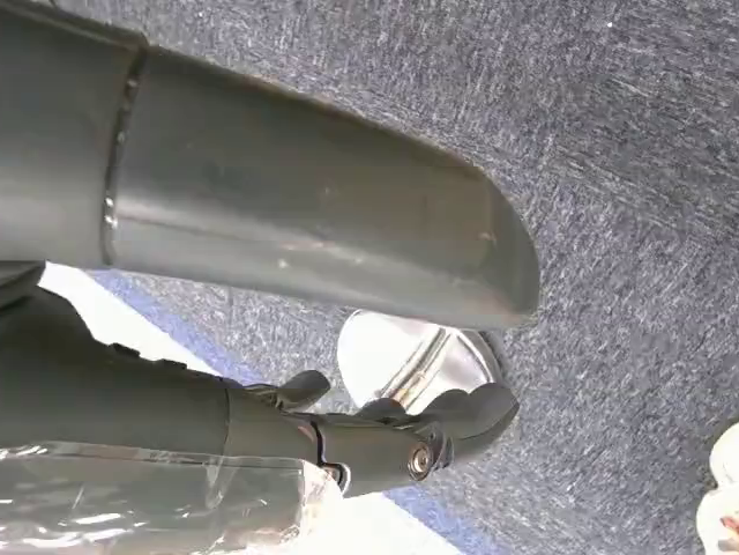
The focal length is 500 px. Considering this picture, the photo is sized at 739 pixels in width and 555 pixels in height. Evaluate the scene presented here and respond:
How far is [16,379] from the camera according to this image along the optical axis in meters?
0.210

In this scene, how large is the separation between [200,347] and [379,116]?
79.2cm

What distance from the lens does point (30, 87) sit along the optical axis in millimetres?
130

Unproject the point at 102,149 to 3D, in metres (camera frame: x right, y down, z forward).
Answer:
(-0.073, -0.035, 0.138)

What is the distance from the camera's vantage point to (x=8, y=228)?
0.148 meters

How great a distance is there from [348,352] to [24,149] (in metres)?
0.803

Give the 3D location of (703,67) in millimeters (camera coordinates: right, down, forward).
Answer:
(335, -210, 489)

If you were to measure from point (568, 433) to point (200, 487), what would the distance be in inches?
26.96

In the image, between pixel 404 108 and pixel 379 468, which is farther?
pixel 404 108

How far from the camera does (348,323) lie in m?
0.899

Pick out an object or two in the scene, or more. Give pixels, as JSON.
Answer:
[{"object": "shiny metal disc", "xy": [418, 360]}]

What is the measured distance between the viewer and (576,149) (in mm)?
591

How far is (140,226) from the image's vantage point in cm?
14.9

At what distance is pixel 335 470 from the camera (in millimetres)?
311

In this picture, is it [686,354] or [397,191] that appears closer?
[397,191]

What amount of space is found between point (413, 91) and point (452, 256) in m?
0.539

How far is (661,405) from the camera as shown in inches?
26.80

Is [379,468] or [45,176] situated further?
[379,468]
